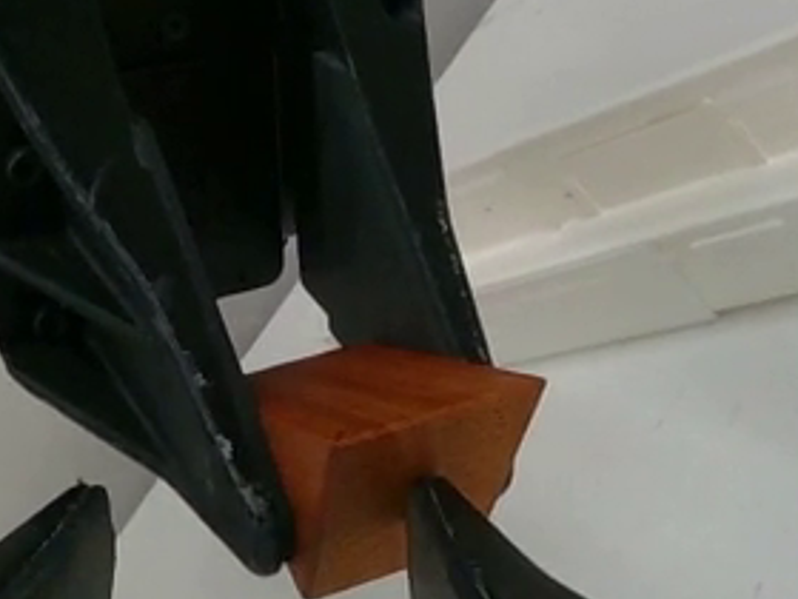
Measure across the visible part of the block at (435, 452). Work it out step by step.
Physical span ~ 3.2 cm
Opposite edges: (283, 483), (524, 435)
Apparent span = sqrt((524 - 283)**2 + (483 - 435)**2) = 246 px
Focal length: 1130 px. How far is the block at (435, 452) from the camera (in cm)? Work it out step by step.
Distance from the camera = focal length * physical span / apparent span = 1130 * 3.2 / 246 = 14.7 cm
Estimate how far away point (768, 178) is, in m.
0.481
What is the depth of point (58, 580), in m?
0.116
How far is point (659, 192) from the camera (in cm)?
52.0
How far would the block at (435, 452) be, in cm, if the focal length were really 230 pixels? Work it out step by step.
Distance from the camera = focal length * physical span / apparent span = 230 * 3.2 / 246 = 3.0 cm
